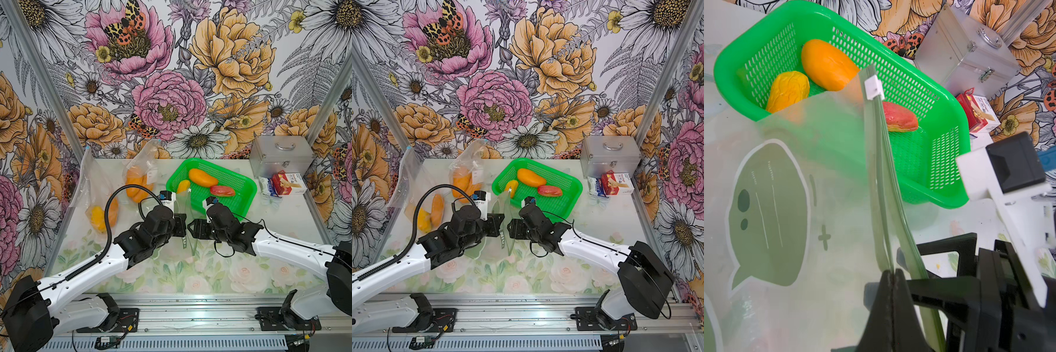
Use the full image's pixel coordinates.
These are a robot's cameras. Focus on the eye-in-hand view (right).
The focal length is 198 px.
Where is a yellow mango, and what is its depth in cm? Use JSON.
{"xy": [789, 92], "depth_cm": 29.9}
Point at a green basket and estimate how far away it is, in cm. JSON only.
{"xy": [939, 203], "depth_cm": 28.8}
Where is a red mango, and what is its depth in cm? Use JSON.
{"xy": [901, 117], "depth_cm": 40.3}
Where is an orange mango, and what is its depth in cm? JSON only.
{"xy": [829, 65], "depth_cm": 34.9}
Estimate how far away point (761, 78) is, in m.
0.29
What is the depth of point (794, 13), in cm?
32.3
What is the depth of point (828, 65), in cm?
34.8
